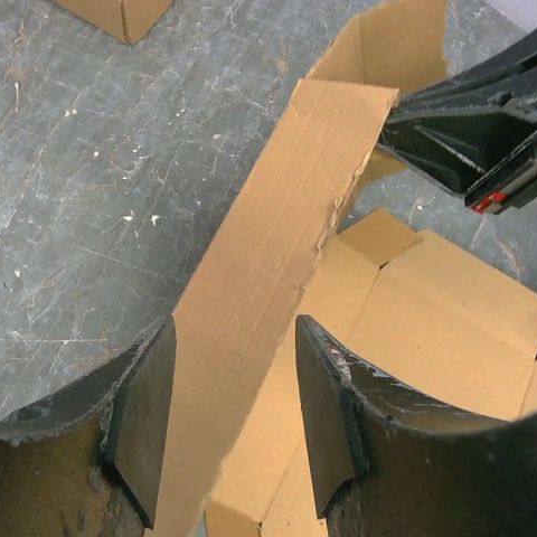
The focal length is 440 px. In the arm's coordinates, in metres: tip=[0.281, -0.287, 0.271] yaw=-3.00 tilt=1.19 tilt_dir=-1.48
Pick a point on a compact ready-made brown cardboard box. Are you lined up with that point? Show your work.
Compact ready-made brown cardboard box: pixel (426, 312)
Spot straight below the gripper: (218, 344)
Offset right in the image ~ 0.216 m
Offset up in the image ~ 0.056 m
Image right, in the arm's axes = (cos(yaw), sin(yaw)) = (cos(-3.00), sin(-3.00)) = (-0.990, -0.141)
Image up, in the arm's axes = (-sin(yaw), cos(yaw)) = (0.141, -0.990)
Move = offset right * image right + offset up * image up = 0.216 * (-0.990, -0.141) + 0.056 * (0.141, -0.990) = (-0.206, -0.086) m
New position = tip + move = (0.281, -0.287) + (-0.206, -0.086) = (0.075, -0.373) m
Length of the move = sqrt((-0.206)**2 + (-0.086)**2) = 0.223 m
Lined up (within 0.02 m)? 0.223 >= 0.02, so no
